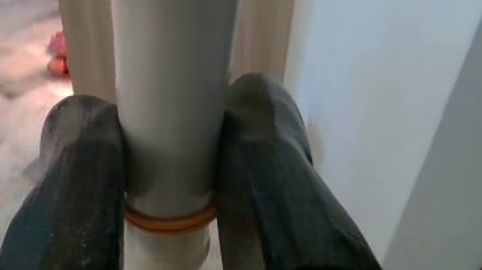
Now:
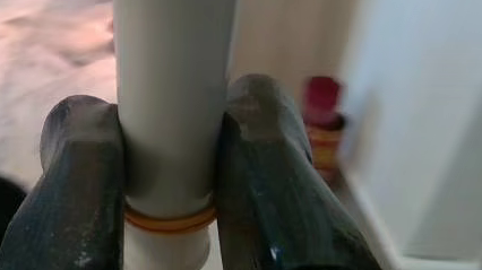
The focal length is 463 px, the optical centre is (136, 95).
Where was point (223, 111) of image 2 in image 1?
on the gripper
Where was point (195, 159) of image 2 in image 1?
on the gripper
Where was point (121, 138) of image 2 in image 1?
on the gripper
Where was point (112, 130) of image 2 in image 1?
on the gripper
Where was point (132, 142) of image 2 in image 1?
on the gripper
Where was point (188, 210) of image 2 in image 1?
on the gripper
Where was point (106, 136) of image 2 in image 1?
on the gripper
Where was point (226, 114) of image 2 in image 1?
on the gripper
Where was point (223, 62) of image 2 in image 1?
on the gripper
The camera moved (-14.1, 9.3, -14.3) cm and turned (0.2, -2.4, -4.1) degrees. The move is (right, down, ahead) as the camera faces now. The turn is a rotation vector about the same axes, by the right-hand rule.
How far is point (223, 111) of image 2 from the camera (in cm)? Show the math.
Same point in image 1: it moves with the camera, so can't triangulate
Estimated depth ≈ 8.3 cm
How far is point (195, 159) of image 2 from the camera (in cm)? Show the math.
Same point in image 1: it moves with the camera, so can't triangulate
Estimated depth ≈ 8.5 cm
